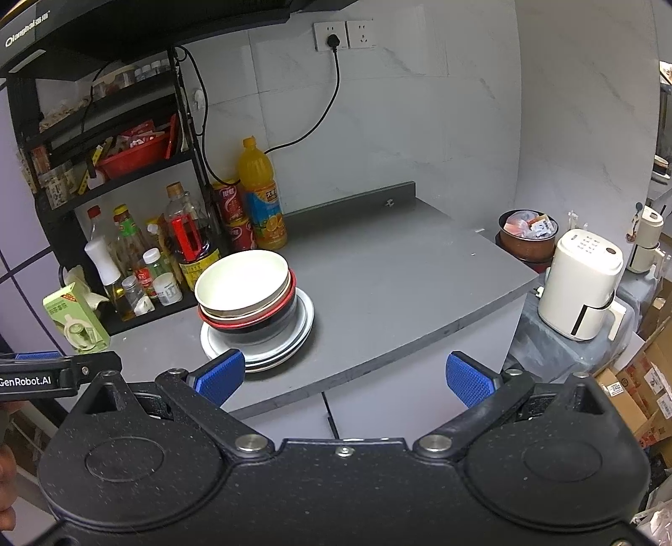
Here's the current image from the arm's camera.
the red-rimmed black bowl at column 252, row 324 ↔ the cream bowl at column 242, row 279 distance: 9.9 cm.
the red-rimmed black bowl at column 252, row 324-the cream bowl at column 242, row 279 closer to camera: The red-rimmed black bowl.
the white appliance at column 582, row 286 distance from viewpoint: 60.1 cm.
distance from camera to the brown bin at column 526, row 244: 89.1 cm.
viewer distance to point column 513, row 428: 5.6 cm.
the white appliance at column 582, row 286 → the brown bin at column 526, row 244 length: 31.7 cm.
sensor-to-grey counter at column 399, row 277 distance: 61.2 cm.
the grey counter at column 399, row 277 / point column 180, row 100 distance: 55.8 cm.
